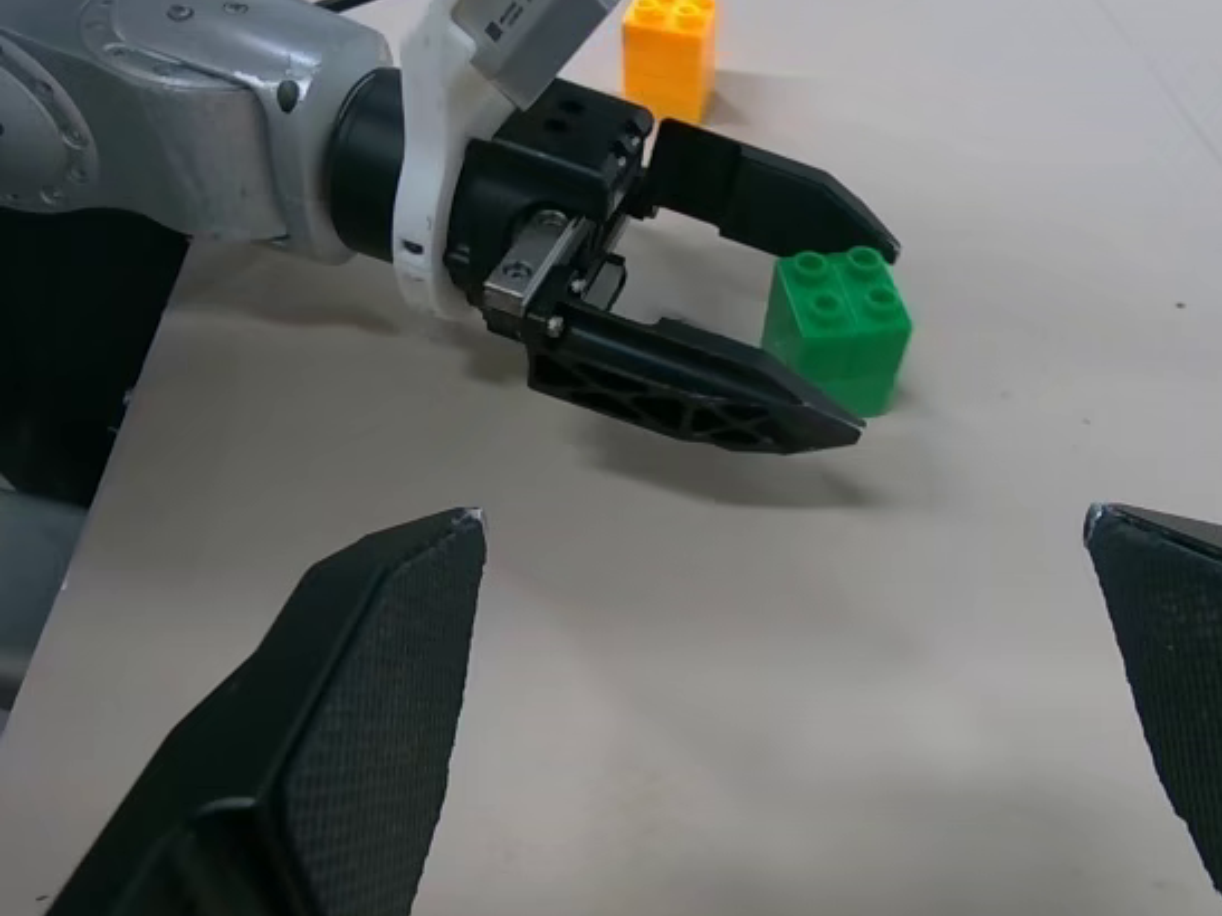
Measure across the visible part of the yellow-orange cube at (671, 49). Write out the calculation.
Actual span ≈ 3.4 cm
Endpoints: (618, 46), (714, 52)
Apparent span = √((714 − 618)² + (52 − 46)²) = 96 px
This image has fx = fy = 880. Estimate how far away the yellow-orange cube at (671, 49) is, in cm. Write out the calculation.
Distance = focal length × actual span ÷ apparent span = 880 × 3.4 ÷ 96 = 31.2 cm
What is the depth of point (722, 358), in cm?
20.3
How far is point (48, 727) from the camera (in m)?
0.189
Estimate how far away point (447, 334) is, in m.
0.260
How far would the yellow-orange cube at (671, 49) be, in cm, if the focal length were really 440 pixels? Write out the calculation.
Distance = focal length × actual span ÷ apparent span = 440 × 3.4 ÷ 96 = 15.6 cm
